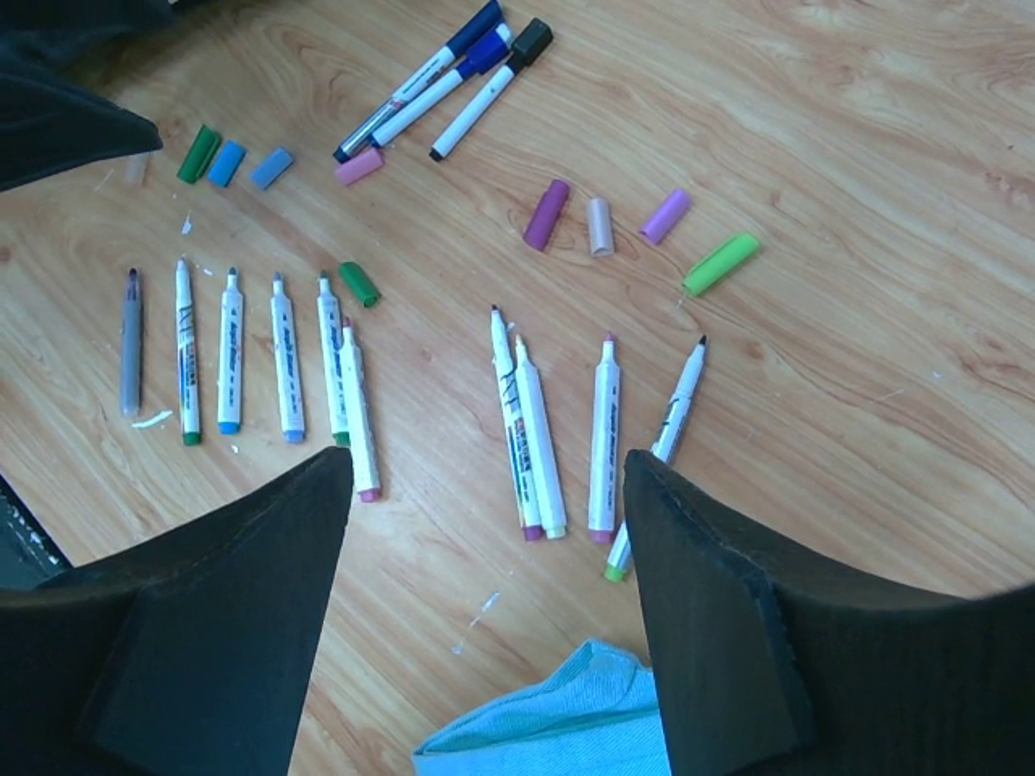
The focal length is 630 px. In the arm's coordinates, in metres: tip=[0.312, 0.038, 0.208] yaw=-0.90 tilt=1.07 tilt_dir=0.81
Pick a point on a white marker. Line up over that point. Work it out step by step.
White marker: at (529, 388)
Going straight down, the gripper lands at: (588, 488)
Gap right in the image ≈ -0.031 m
Gap up in the image ≈ 0.054 m
Image right, in the arm's axes = (cos(yaw), sin(yaw)) = (cos(-0.90), sin(-0.90)) = (0.622, -0.783)
Image up, in the arm's axes = (-sin(yaw), cos(yaw)) = (0.783, 0.622)
Move = gap right × image right + gap up × image up = -0.031 × (0.622, -0.783) + 0.054 × (0.783, 0.622) = (0.023, 0.058) m
Goal = tip + move = (0.312, 0.038) + (0.023, 0.058) = (0.335, 0.096) m
Distance to move = √(0.023² + 0.058²) = 0.062 m
Already lined up (within 0.02 m)? 0.062 ≥ 0.02, so no
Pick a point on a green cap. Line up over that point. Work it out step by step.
Green cap: at (741, 246)
Going straight down, the gripper lands at: (588, 488)
Gap right in the image ≈ 0.082 m
Gap up in the image ≈ 0.124 m
Image right, in the arm's axes = (cos(yaw), sin(yaw)) = (cos(-0.90), sin(-0.90)) = (0.622, -0.783)
Image up, in the arm's axes = (-sin(yaw), cos(yaw)) = (0.783, 0.622)
Move = gap right × image right + gap up × image up = 0.082 × (0.622, -0.783) + 0.124 × (0.783, 0.622) = (0.148, 0.013) m
Goal = tip + move = (0.312, 0.038) + (0.148, 0.013) = (0.460, 0.051) m
Distance to move = √(0.148² + 0.013²) = 0.149 m
Already lined up (within 0.02 m)? 0.149 ≥ 0.02, so no
